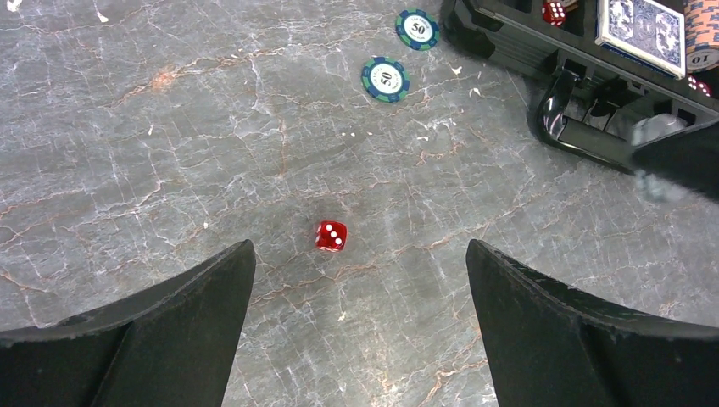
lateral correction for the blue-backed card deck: right
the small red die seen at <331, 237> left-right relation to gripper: left
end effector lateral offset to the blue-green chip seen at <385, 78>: 1.9 centimeters to the right
